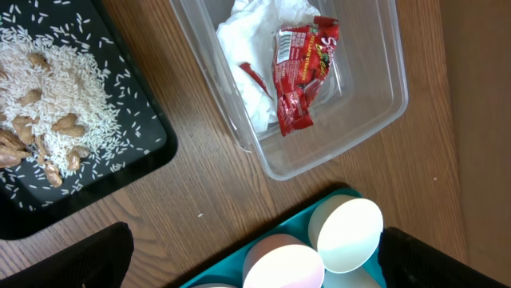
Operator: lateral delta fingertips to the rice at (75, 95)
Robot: 179 millimeters to the left, more or less.
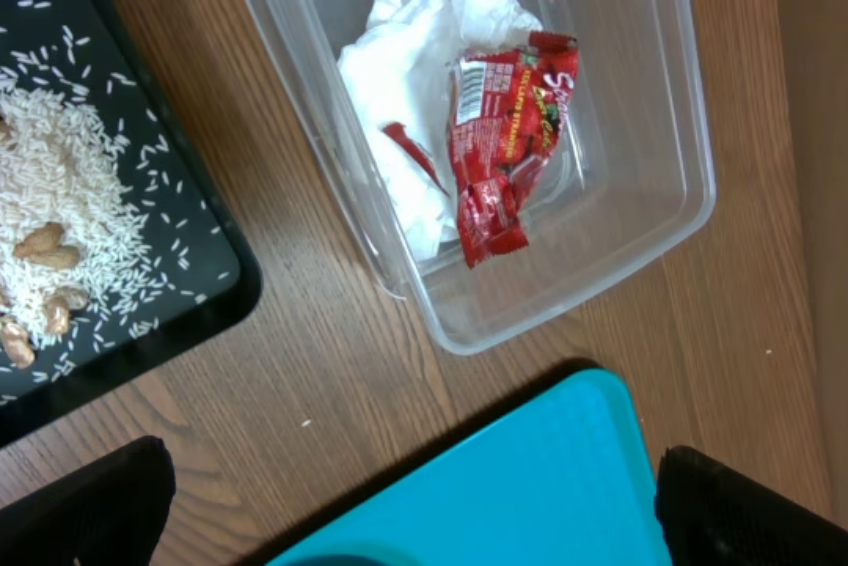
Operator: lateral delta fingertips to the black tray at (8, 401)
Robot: 222 millimeters to the left, more or less.
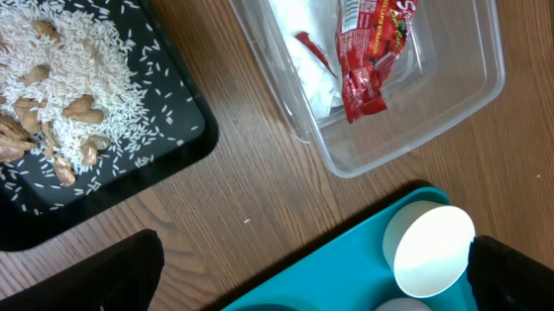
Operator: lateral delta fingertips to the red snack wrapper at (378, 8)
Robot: 52 millimeters to the right, more or less.
